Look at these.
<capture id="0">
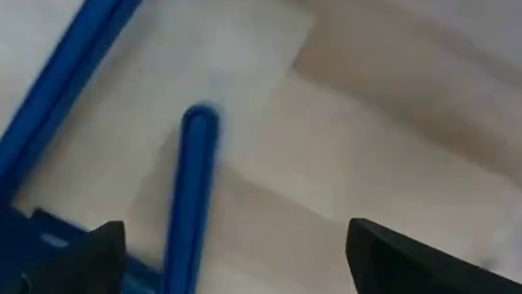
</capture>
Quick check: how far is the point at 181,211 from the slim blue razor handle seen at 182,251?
11mm.
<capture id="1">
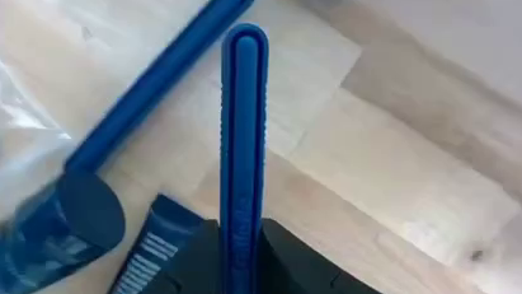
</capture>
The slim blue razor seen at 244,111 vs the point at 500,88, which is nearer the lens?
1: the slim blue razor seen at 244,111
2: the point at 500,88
1
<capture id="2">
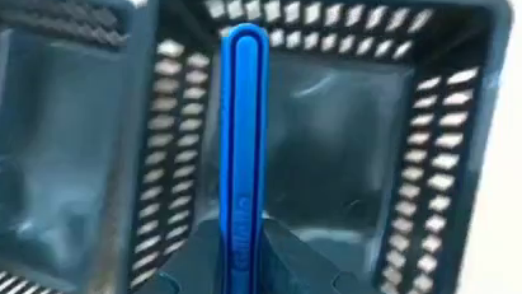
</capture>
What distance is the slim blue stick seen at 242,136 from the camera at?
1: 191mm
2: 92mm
2
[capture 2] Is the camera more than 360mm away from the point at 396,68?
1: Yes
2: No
2
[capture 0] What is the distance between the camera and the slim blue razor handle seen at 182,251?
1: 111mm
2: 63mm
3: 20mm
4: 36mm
1
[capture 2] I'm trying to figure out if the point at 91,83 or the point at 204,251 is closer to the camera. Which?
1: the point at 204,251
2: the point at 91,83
1
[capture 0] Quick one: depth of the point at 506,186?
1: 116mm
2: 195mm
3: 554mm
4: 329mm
1
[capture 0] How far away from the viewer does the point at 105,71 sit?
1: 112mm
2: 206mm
1
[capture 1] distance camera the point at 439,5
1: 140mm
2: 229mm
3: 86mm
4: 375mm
1
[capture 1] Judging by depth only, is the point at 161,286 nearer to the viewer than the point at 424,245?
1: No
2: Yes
2
